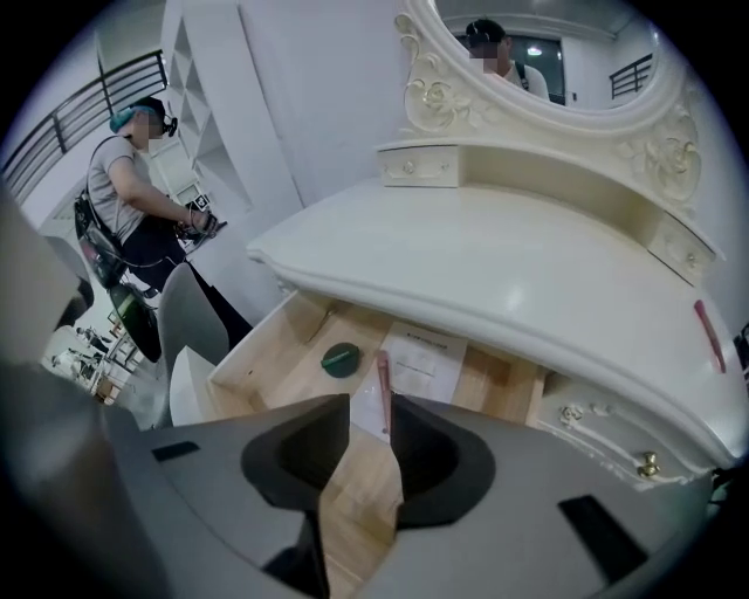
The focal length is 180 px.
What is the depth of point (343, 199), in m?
0.355
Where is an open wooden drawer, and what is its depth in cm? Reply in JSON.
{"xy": [274, 352], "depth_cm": 24.9}
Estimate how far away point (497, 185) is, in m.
0.274
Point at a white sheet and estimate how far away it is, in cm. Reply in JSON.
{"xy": [421, 357], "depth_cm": 22.5}
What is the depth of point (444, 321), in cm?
11.3
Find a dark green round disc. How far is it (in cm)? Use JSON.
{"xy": [341, 359], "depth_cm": 24.0}
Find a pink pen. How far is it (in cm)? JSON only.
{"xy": [385, 393], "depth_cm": 20.3}
